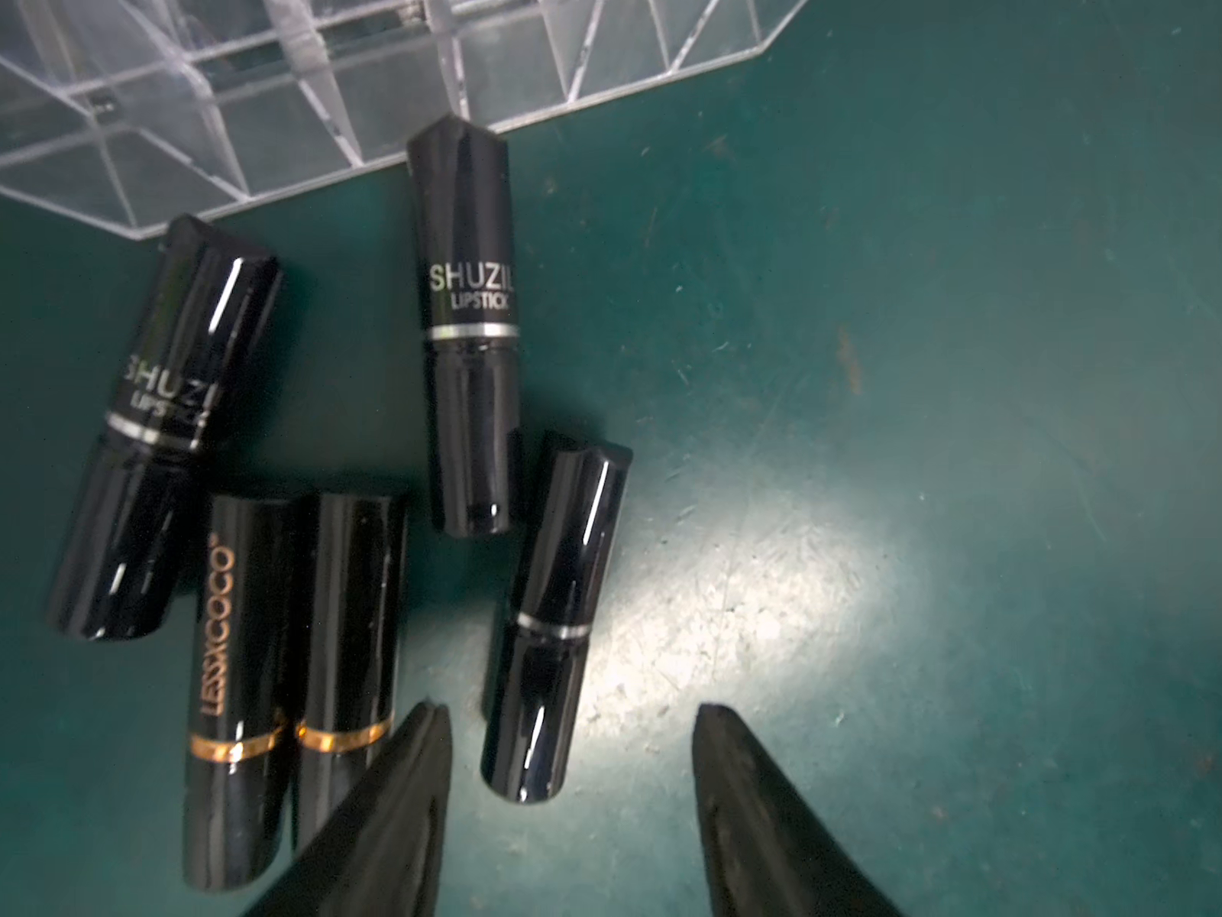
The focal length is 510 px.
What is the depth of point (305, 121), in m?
0.10
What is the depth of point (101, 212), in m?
0.10
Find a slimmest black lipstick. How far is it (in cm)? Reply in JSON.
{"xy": [554, 604], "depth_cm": 10.7}
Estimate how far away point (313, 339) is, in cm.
11.1
